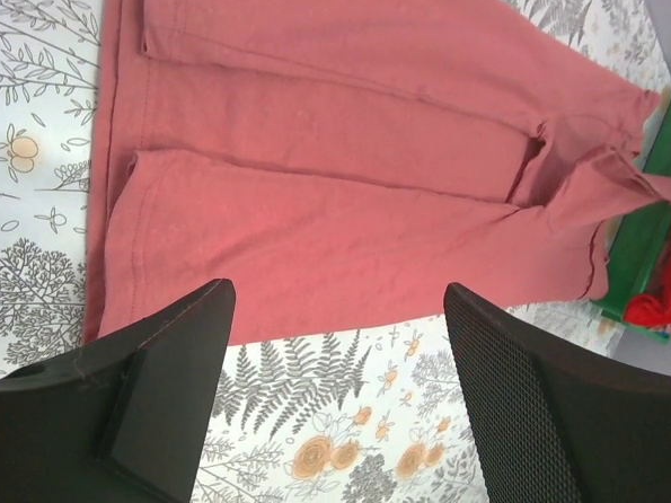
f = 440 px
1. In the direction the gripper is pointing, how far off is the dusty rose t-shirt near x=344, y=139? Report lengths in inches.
6 in
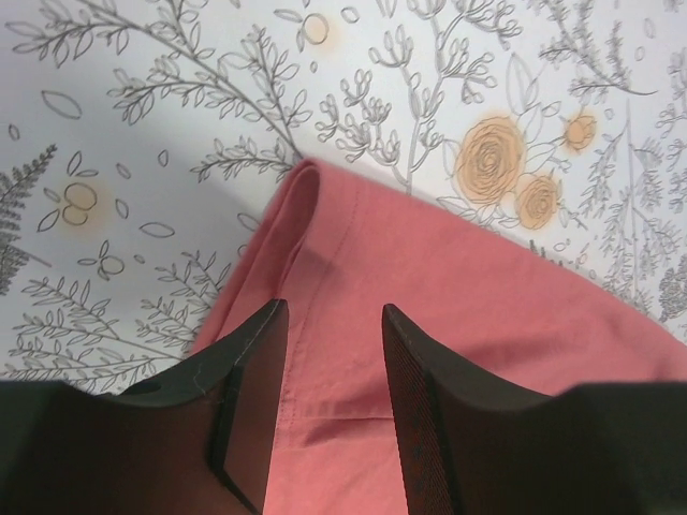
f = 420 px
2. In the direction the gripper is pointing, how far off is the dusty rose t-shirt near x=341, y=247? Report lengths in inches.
1 in
